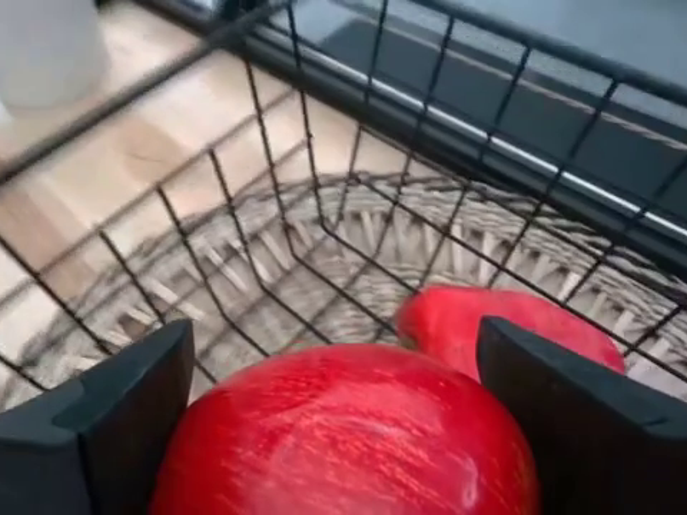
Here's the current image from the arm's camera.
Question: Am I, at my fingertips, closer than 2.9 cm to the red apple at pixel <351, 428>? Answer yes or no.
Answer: no

